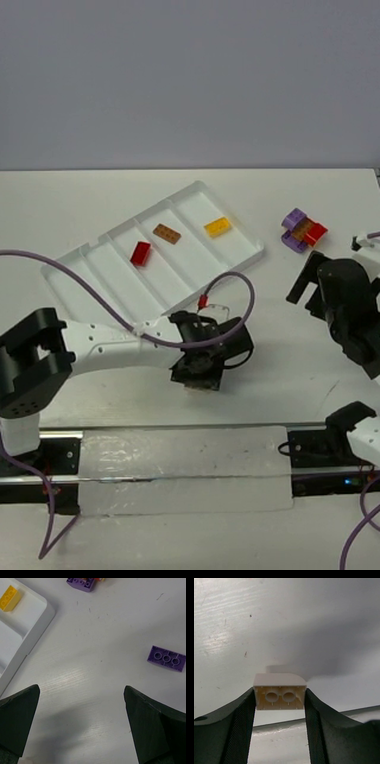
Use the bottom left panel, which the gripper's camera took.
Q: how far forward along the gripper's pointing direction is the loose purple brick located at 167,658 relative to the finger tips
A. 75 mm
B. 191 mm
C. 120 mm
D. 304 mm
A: C
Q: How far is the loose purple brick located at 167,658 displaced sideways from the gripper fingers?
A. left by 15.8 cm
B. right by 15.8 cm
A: B
